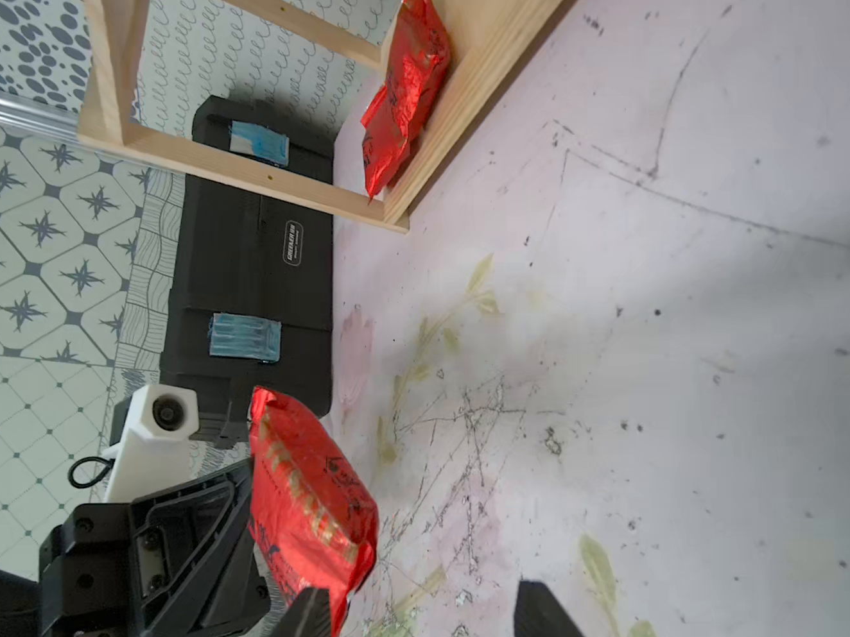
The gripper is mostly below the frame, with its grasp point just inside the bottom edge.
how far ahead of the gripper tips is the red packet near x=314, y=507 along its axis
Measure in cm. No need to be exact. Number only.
5
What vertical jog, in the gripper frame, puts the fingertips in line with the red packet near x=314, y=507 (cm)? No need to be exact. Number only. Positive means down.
2
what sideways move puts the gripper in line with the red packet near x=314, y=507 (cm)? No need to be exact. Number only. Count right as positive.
-4
